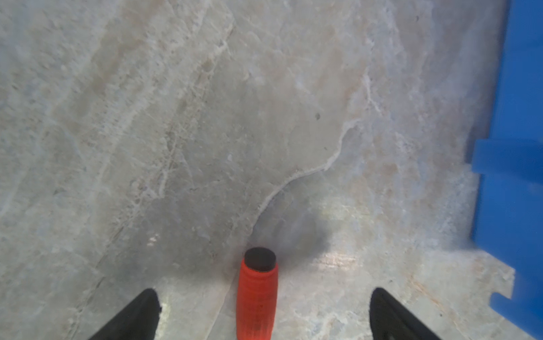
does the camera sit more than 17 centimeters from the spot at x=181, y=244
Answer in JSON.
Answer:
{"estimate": false}
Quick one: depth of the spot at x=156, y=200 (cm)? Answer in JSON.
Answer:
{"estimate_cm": 10.3}
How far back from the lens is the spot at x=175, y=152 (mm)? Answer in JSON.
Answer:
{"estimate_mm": 100}
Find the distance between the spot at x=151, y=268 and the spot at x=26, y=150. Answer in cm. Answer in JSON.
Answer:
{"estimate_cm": 7.1}
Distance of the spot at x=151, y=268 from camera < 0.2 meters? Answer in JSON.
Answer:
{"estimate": true}
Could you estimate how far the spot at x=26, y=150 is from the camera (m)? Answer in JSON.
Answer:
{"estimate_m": 0.091}
